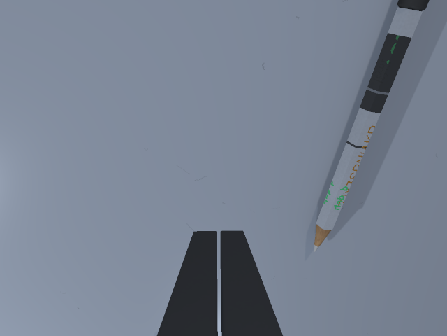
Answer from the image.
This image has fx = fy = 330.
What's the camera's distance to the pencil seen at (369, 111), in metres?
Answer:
Its depth is about 0.126 metres.
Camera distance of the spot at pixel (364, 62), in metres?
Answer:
I'd estimate 0.125 metres.
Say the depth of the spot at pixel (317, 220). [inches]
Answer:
Looks like 6.1 inches.
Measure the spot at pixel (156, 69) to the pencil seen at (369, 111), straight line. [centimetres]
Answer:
Best guess: 8.3 centimetres.
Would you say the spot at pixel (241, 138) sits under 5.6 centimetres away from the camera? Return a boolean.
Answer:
false
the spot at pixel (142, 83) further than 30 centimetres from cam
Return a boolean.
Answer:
false
